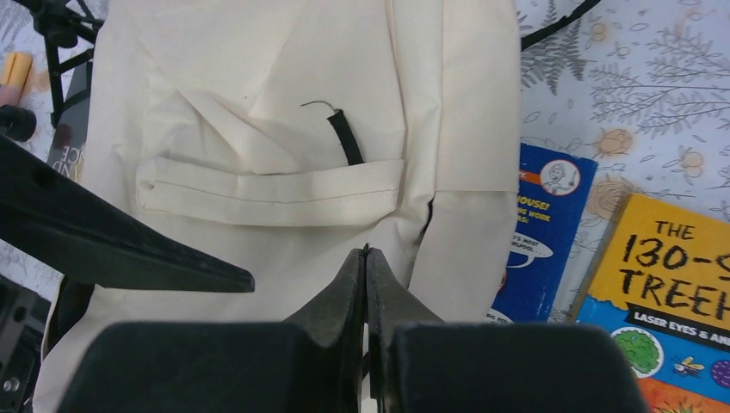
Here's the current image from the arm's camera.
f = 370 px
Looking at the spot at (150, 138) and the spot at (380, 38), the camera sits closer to the spot at (380, 38).
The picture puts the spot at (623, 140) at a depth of 24.7 centimeters.
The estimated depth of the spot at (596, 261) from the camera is 23.5 centimeters.
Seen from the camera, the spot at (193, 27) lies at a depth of 31.4 centimeters.
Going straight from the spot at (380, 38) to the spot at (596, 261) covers 20.5 centimeters.
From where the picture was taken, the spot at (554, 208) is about 23.3 centimeters away.
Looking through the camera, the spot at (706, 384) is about 20.0 centimeters away.
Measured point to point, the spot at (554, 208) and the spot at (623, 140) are 7.2 centimeters apart.
